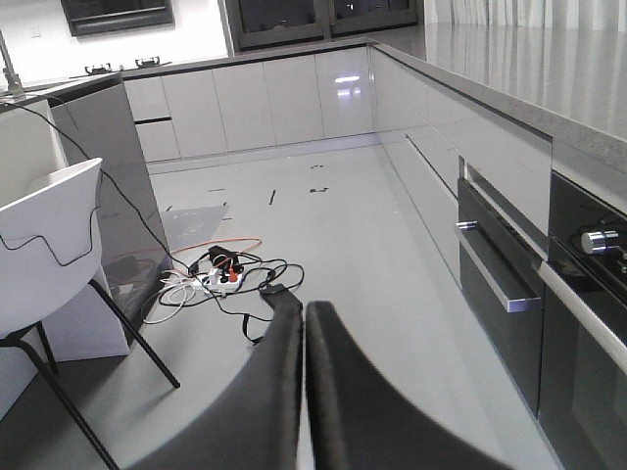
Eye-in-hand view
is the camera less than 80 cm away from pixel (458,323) No
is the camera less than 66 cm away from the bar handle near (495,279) No
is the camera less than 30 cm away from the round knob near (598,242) No
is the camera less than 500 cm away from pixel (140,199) Yes
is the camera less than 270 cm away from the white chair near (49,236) Yes
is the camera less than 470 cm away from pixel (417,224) Yes
